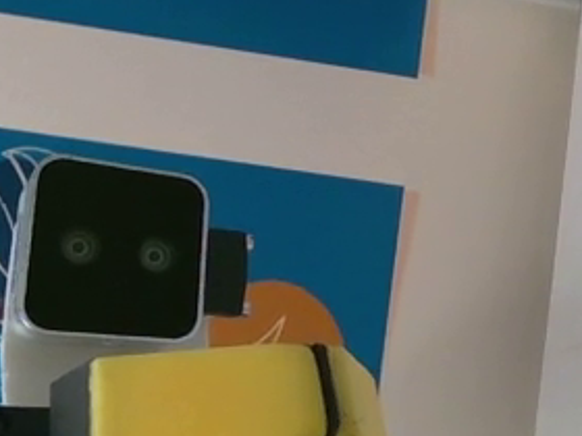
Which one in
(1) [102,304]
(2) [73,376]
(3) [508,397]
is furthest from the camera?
(3) [508,397]

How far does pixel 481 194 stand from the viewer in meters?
0.78

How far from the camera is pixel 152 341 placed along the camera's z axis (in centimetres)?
19.6

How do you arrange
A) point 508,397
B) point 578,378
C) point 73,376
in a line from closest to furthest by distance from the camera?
1. point 73,376
2. point 578,378
3. point 508,397

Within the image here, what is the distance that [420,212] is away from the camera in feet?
2.56

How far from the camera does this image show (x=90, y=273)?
0.640 feet

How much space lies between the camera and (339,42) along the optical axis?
0.80 m

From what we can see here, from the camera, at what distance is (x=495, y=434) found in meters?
0.75

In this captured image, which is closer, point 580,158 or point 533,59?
point 580,158

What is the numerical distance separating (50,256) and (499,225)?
2.102 ft

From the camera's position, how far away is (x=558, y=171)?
2.582 feet

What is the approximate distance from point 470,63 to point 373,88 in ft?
0.33

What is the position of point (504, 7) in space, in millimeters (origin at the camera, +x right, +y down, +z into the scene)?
(214, -212, 808)

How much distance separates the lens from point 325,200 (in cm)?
78.1

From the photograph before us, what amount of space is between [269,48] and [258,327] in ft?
0.88

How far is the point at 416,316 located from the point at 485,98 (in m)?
0.23

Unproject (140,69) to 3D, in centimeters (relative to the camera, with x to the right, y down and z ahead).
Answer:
(-14.1, -14.0, 79.4)

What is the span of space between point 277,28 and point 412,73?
0.14 metres

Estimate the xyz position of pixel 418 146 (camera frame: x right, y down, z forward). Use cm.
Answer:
(12.5, -6.9, 78.9)

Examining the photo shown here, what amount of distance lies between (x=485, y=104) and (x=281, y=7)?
0.22 meters

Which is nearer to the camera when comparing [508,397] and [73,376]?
[73,376]

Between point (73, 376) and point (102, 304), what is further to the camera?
point (102, 304)

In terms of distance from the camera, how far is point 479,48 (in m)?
0.80
